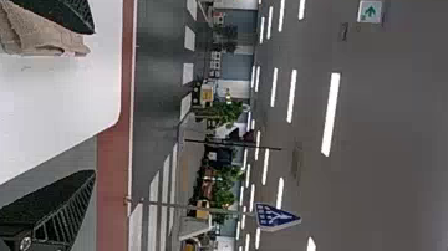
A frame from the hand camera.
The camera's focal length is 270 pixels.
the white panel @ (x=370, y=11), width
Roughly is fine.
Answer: Just about 0.2 metres.
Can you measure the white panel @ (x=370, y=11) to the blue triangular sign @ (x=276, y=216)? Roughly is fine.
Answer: Roughly 2.4 metres.
